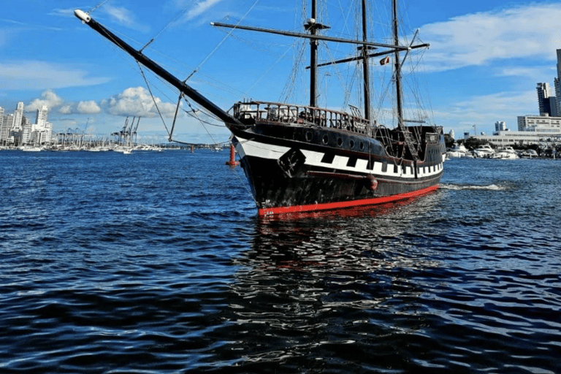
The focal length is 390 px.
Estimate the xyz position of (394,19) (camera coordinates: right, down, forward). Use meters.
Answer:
(10.38, -15.22, 35.34)

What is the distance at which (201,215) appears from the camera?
19.3m

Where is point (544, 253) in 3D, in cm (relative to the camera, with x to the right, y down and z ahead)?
(793, 199, 1169)

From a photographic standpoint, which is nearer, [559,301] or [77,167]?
[559,301]

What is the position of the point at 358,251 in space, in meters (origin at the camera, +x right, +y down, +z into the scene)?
(2.36, 1.96, 11.82)

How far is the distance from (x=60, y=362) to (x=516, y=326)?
22.8 feet

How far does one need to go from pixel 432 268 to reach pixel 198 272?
592cm

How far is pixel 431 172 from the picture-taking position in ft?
103

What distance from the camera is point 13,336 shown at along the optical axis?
5934mm

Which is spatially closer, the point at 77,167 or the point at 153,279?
the point at 153,279

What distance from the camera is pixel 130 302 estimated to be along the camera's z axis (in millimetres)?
7430

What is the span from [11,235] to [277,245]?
9.75 m

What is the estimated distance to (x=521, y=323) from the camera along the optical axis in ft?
21.5

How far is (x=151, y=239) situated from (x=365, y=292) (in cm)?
831

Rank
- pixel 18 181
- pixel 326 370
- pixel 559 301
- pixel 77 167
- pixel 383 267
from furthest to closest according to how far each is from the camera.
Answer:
1. pixel 77 167
2. pixel 18 181
3. pixel 383 267
4. pixel 559 301
5. pixel 326 370

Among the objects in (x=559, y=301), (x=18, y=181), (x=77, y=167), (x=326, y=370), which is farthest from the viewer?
(x=77, y=167)

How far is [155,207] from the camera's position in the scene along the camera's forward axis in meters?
22.0

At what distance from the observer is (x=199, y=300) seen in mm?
7562

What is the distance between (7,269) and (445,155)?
38.5m

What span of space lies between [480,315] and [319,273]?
12.1 ft

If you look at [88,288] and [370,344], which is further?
[88,288]

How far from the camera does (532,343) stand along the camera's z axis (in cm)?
580

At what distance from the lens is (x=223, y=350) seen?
5555 mm
